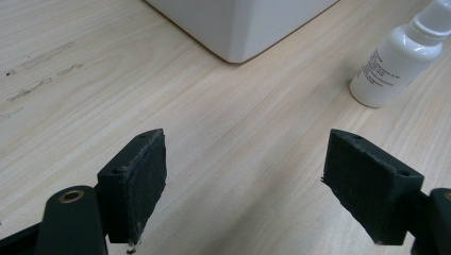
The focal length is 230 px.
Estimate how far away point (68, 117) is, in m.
0.152
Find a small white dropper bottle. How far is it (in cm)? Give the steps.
Pixel: (396, 58)
Edges: (388, 35), (423, 70)
Apparent size = √((423 - 388)² + (70 - 35)²) = 49 px
Real size ≈ 3.0 cm
Distance = focal length · real size / apparent size = 230 · 3.0 / 49 = 14.1 cm
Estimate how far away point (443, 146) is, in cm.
16.6
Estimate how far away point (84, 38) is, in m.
0.190
